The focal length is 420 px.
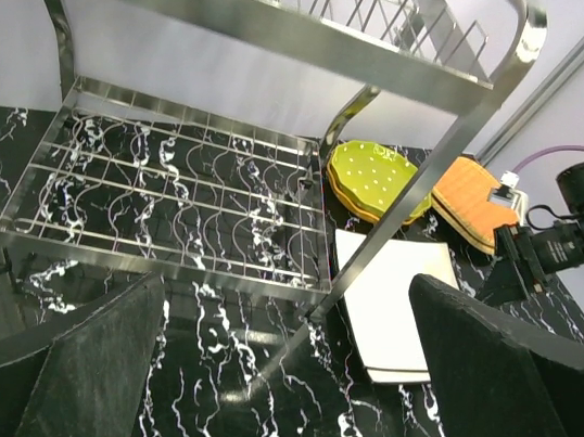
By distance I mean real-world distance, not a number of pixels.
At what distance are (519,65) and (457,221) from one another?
0.514 metres

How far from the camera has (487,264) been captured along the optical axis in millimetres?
775

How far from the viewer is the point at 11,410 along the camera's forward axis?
0.067 meters

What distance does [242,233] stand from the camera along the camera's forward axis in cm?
61.6

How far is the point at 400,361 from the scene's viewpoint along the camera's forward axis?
1.772ft

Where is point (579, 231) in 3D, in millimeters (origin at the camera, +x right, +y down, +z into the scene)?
(357, 16, 517)

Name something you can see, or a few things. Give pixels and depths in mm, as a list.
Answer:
- wicker plate [473,201]: 828 mm

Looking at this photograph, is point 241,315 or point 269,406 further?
point 241,315

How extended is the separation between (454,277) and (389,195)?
0.179 m

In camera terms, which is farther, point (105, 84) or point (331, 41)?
point (105, 84)

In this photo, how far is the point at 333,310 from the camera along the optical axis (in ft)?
1.924

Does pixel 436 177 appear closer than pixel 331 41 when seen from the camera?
No

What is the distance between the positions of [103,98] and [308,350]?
468 mm

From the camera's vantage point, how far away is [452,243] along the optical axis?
774 millimetres

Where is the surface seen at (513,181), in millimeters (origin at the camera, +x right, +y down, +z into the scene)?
(298, -49, 563)

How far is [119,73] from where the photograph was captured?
61.8cm

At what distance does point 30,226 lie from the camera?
1.666 feet

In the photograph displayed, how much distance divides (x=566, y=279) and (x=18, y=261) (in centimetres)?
92.4
